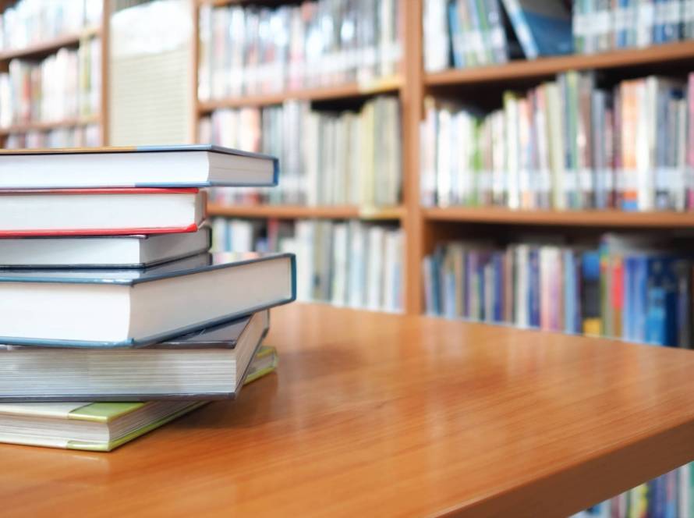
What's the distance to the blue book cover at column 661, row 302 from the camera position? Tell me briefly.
About 3.17 metres.

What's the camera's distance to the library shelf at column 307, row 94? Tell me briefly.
Its depth is about 3.93 metres.

